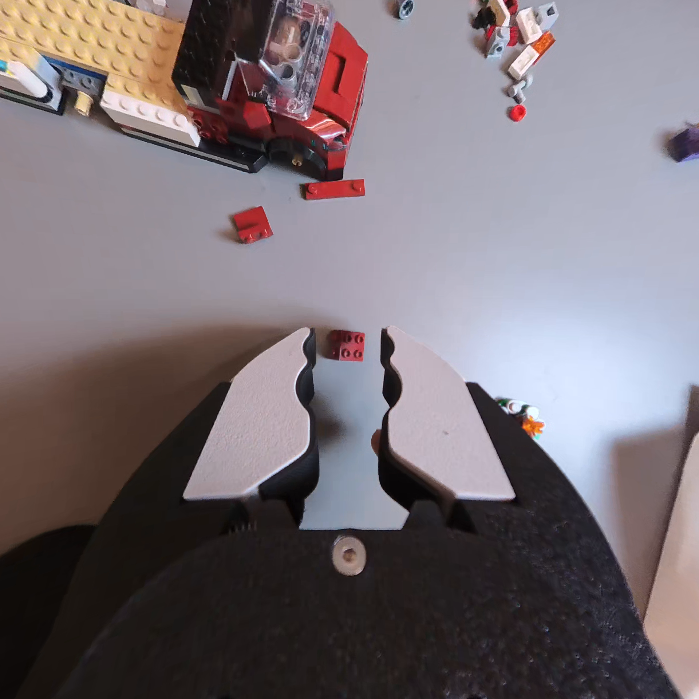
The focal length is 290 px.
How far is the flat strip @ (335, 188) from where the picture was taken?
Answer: 6.2 inches.
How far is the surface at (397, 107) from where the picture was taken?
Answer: 6.5 inches.
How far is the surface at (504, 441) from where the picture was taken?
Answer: 2.9 inches.
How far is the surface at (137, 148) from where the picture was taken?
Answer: 6.0 inches.
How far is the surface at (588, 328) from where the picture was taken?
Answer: 6.8 inches.
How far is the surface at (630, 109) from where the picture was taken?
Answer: 6.9 inches.
